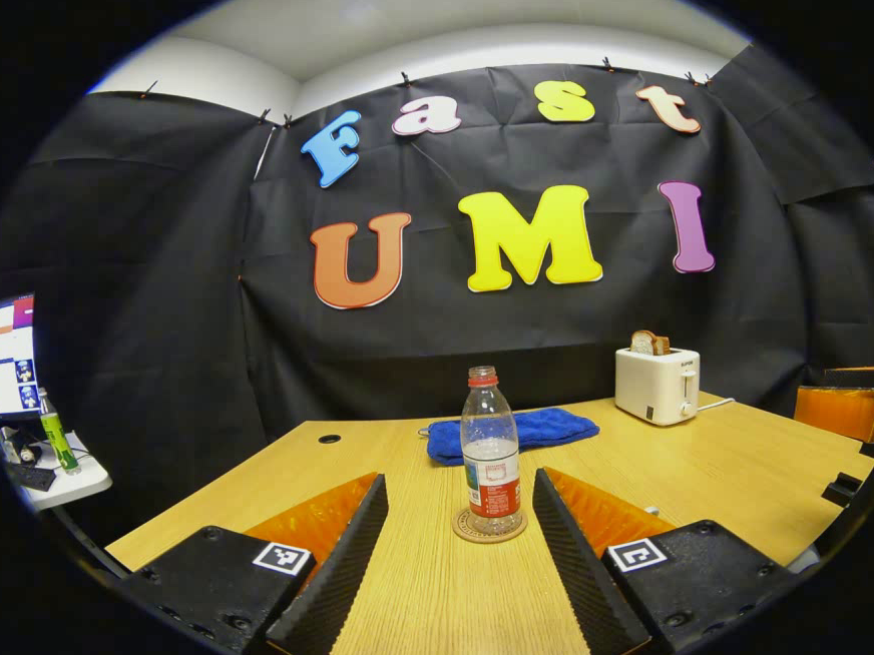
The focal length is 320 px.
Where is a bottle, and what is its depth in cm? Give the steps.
Pixel: (487, 427)
Edges: (463, 453), (517, 448)
Size in pixels = √((517 − 463)² + (453 − 448)²) = 54 px
Actual size ≈ 5.3 cm
Distance = focal length × actual size ÷ size in pixels = 320 × 5.3 ÷ 54 = 31.4 cm
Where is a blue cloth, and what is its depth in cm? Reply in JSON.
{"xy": [549, 427], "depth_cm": 56.1}
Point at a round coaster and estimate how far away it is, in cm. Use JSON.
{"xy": [464, 530], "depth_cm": 30.8}
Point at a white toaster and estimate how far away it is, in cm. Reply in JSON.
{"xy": [656, 380], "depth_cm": 52.3}
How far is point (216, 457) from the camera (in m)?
0.589
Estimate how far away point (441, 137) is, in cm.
74.4
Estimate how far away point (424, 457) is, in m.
0.533
